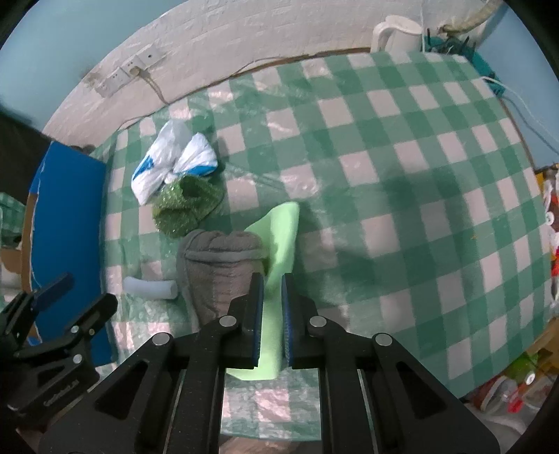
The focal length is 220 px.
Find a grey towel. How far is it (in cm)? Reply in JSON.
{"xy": [216, 264], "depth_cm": 14.3}
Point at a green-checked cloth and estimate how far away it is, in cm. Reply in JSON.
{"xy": [402, 163], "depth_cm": 17.6}
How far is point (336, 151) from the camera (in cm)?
19.5
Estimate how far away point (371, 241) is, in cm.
17.4
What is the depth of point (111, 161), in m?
0.254
